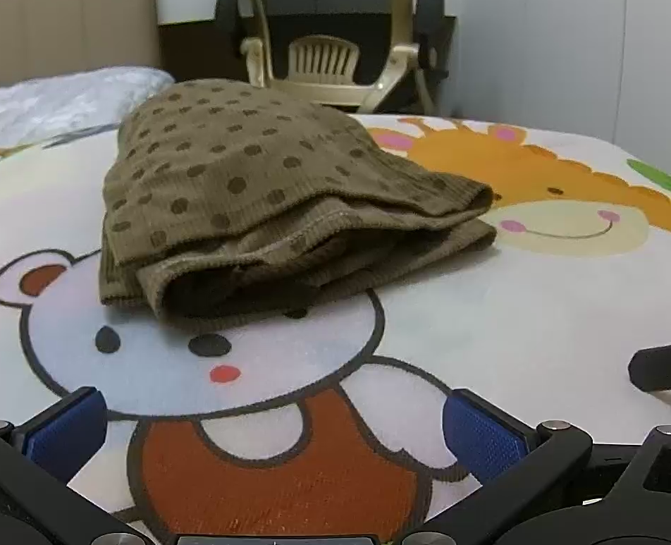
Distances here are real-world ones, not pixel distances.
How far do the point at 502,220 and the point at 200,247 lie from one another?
0.21 m

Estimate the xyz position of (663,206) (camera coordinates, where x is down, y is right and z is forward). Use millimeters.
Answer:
(-54, 278, 379)

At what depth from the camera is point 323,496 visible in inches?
6.18

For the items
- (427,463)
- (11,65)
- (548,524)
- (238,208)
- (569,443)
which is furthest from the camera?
(11,65)

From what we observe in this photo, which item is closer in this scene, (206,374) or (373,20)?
(206,374)

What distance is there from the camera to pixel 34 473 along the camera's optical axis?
0.235ft

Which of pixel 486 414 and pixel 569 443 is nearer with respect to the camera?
pixel 569 443

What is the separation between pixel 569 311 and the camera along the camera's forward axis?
0.831ft

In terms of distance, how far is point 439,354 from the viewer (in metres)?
0.22

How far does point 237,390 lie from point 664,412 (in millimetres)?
179

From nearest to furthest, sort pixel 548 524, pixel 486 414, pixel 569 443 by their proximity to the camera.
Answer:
pixel 548 524 → pixel 569 443 → pixel 486 414

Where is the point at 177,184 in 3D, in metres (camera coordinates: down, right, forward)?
(-0.045, -0.081, 0.259)

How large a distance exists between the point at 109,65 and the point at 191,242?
128.7 centimetres

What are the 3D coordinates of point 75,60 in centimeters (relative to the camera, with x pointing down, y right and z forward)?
(-58.5, -69.8, 122.9)

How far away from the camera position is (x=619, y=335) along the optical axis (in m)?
0.23

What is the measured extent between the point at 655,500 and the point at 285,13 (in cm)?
152.2

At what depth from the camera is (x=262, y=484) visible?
0.16 m

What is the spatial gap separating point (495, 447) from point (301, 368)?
0.11 metres

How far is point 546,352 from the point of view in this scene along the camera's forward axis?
225 millimetres

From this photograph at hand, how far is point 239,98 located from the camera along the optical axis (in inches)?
13.61

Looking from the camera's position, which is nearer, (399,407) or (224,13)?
(399,407)

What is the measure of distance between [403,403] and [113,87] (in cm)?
95.0

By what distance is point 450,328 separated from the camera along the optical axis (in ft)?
0.79
